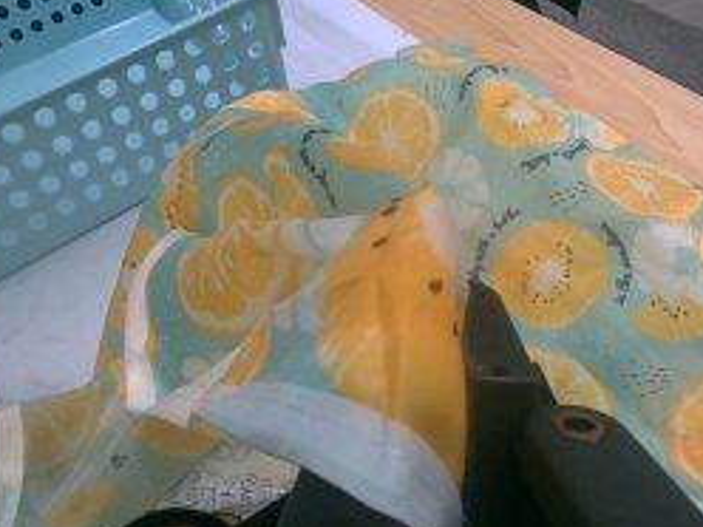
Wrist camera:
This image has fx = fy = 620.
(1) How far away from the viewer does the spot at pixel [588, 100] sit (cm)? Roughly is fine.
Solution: Roughly 37 centimetres.
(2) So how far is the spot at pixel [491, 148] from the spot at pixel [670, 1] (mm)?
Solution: The distance is about 1577 millimetres.
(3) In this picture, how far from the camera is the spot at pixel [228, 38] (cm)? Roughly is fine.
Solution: Roughly 30 centimetres from the viewpoint.
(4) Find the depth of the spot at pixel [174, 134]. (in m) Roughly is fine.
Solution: That's 0.32 metres.
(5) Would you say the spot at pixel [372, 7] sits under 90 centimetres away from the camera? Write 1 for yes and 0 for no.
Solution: 1
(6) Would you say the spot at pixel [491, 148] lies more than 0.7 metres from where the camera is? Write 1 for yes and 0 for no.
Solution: 0
